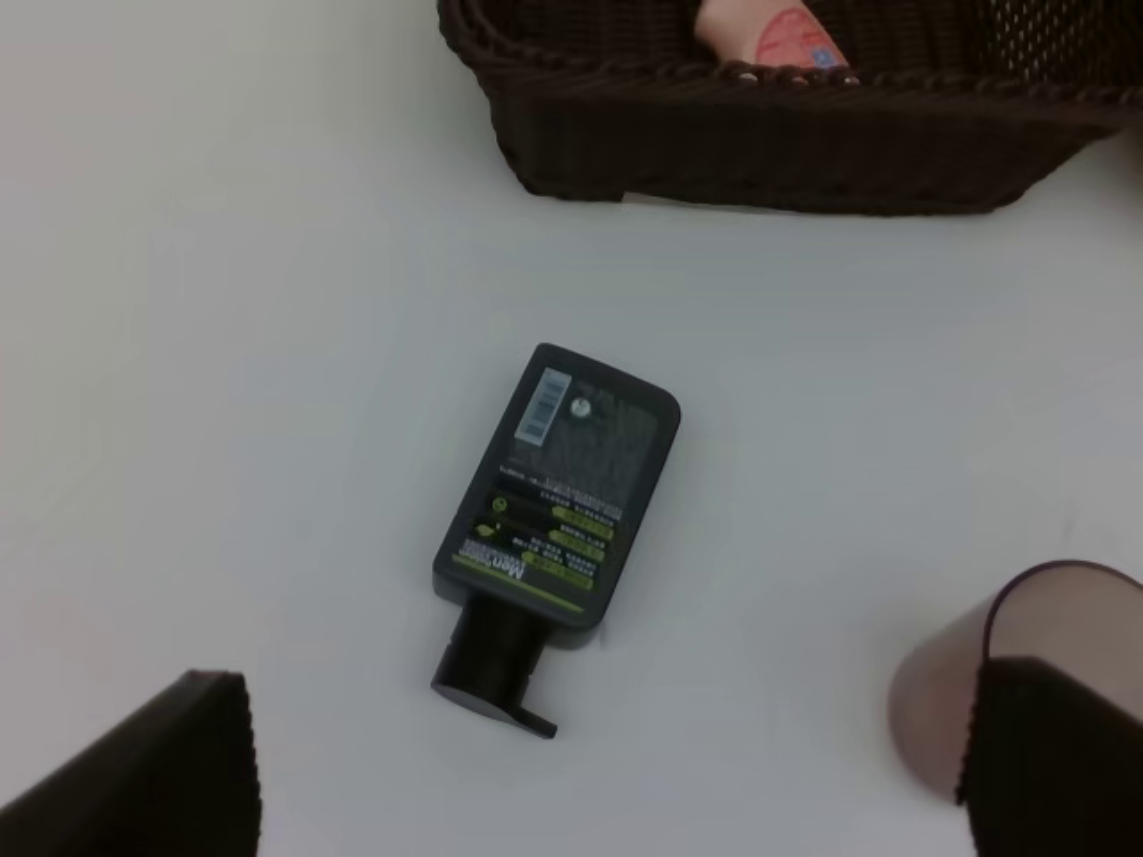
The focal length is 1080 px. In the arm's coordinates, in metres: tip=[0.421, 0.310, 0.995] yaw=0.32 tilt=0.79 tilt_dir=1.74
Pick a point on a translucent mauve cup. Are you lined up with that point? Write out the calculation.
Translucent mauve cup: pixel (1068, 615)
Going straight down, the gripper lands at: (467, 815)
Offset right in the picture ~ 0.189 m
Offset up in the picture ~ 0.059 m
Picture right, in the arm's axes = (cos(yaw), sin(yaw)) = (cos(0.32), sin(0.32)) = (0.949, 0.315)
Picture up, in the arm's axes = (-sin(yaw), cos(yaw)) = (-0.315, 0.949)
Move = offset right * picture right + offset up * picture up = 0.189 * (0.949, 0.315) + 0.059 * (-0.315, 0.949) = (0.161, 0.116) m
New position = tip + move = (0.421, 0.310) + (0.161, 0.116) = (0.582, 0.426) m
Distance to move = sqrt(0.161**2 + 0.116**2) = 0.198 m
Lined up (within 0.02 m)? 0.198 >= 0.02, so no
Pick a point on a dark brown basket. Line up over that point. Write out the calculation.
Dark brown basket: pixel (983, 93)
Going straight down, the gripper lands at: (467, 815)
Offset right in the picture ~ 0.178 m
Offset up in the picture ~ 0.252 m
Picture right, in the arm's axes = (cos(yaw), sin(yaw)) = (cos(0.32), sin(0.32)) = (0.949, 0.315)
Picture up, in the arm's axes = (-sin(yaw), cos(yaw)) = (-0.315, 0.949)
Move = offset right * picture right + offset up * picture up = 0.178 * (0.949, 0.315) + 0.252 * (-0.315, 0.949) = (0.090, 0.295) m
New position = tip + move = (0.421, 0.310) + (0.090, 0.295) = (0.511, 0.605) m
Distance to move = sqrt(0.090**2 + 0.295**2) = 0.308 m
Already lined up (within 0.02 m)? 0.308 >= 0.02, so no
